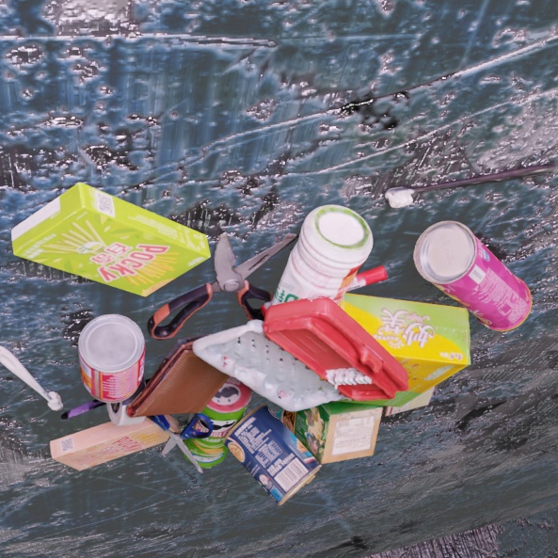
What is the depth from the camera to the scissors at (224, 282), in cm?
89.6
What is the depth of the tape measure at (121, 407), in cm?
100.9
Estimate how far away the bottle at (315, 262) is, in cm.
86.1
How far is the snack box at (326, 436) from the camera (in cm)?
115.0
